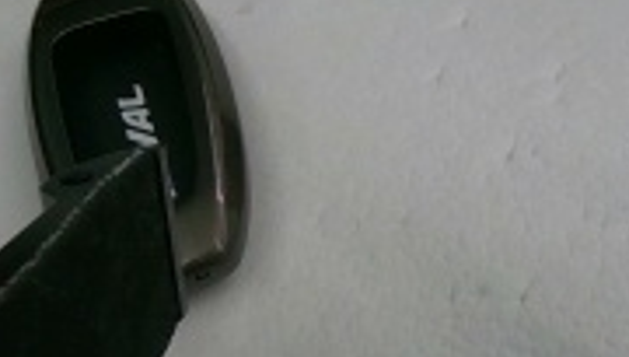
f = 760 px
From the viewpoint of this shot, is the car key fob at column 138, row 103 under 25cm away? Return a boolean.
True

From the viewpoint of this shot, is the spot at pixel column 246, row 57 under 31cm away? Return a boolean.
True

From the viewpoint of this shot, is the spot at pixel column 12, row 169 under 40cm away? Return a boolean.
True

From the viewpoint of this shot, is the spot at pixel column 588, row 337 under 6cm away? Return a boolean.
False

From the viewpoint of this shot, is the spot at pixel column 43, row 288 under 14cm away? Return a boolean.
True

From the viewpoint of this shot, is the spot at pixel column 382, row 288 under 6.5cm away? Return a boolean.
False

